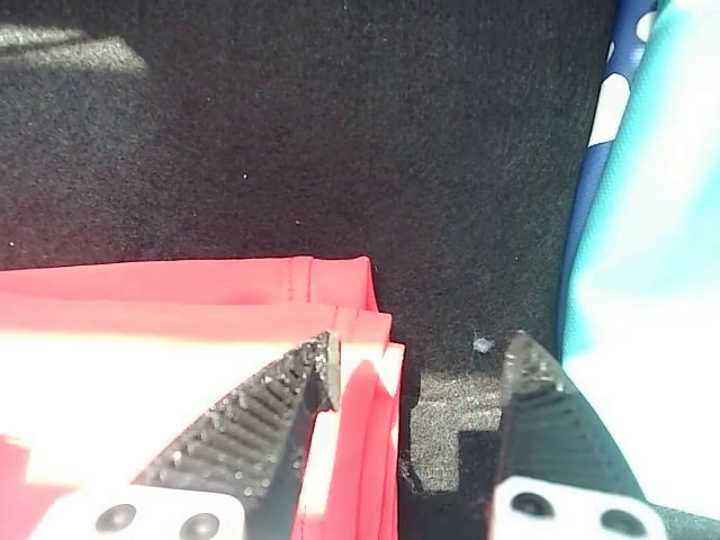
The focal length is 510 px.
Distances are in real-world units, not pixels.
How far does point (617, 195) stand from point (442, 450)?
4.44 inches

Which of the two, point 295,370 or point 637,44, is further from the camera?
point 637,44

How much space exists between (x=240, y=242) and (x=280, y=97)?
0.182 ft

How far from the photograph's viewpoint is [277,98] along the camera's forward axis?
18.6 cm

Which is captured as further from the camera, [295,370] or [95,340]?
[95,340]

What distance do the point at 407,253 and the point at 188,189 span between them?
0.085 metres

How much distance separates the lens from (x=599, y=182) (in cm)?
16.9

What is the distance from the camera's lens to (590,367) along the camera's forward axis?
0.517ft

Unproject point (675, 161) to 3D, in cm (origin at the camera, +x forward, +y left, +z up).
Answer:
(14.7, -9.2, 2.9)

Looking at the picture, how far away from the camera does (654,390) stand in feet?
0.495

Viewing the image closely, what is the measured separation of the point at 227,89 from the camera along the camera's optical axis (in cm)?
18.7

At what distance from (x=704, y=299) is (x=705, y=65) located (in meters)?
0.066

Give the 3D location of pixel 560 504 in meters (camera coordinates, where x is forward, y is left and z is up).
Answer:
(0.074, -0.029, -0.035)

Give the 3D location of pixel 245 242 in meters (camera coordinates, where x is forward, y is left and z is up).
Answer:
(0.193, 0.041, 0.008)

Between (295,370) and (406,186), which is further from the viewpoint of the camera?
(406,186)

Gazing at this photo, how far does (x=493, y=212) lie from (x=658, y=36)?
0.072m

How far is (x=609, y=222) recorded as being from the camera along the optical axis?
0.159 meters

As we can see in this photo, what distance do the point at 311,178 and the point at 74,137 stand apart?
0.293 feet

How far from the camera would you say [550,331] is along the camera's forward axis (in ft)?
0.627

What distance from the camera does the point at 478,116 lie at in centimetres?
18.3

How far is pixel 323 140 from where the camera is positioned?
0.187 metres
